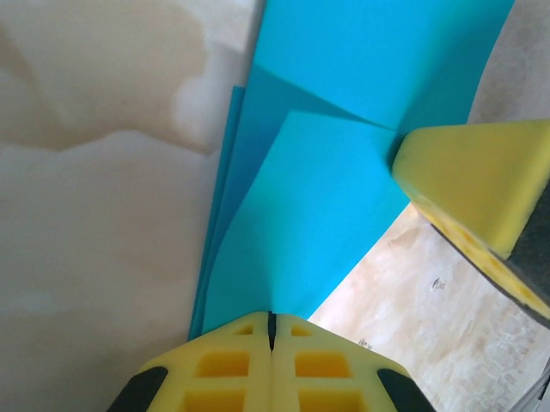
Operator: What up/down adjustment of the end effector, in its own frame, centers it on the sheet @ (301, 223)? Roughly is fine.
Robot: In the tool frame, the vertical correction needed to align with the sheet @ (301, 223) is 3 cm up.
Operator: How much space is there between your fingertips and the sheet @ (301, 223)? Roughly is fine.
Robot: The fingertips are 3 cm from the sheet @ (301, 223).
